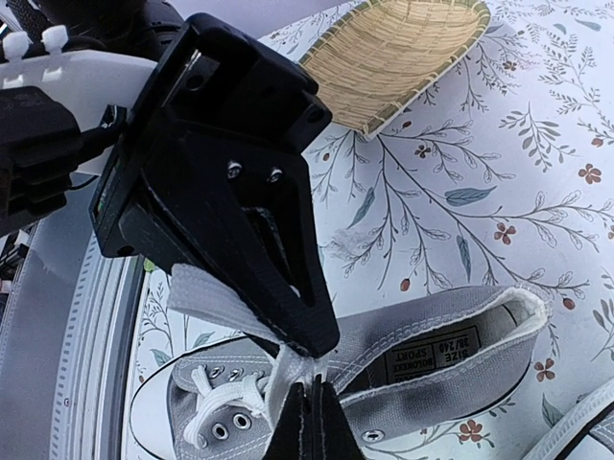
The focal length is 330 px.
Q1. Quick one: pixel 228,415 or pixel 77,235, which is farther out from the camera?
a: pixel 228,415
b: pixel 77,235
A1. b

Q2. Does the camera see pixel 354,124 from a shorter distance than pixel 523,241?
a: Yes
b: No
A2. b

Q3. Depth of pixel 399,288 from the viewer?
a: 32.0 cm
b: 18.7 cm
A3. b

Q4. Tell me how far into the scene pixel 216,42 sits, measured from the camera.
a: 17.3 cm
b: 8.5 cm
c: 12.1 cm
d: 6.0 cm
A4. b

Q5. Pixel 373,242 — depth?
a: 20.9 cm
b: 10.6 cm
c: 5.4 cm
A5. a

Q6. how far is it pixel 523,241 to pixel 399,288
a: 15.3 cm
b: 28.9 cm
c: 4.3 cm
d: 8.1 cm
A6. d

